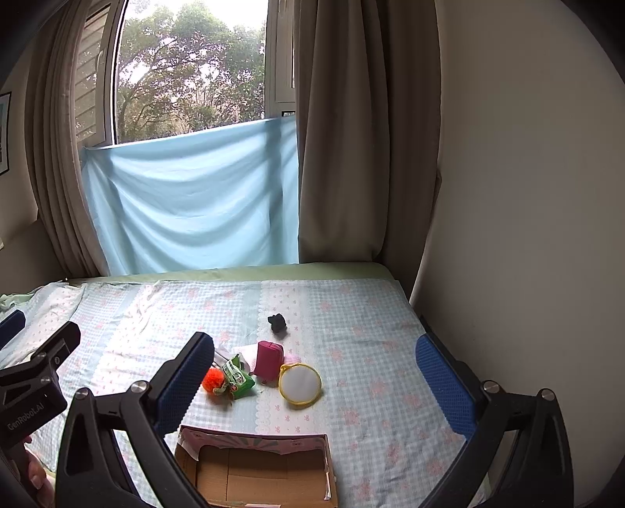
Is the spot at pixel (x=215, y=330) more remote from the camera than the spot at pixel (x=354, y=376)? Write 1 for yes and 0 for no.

1

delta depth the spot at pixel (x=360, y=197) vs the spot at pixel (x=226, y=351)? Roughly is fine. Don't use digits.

twenty-two centimetres

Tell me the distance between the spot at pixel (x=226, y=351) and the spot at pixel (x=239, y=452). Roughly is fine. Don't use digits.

thirty-two centimetres

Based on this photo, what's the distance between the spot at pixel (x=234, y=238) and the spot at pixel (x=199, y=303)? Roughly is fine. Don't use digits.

forty-five centimetres

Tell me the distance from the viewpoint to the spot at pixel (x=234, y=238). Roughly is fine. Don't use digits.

one hundred eighteen centimetres

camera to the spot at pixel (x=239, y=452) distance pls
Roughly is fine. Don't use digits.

forty-one centimetres

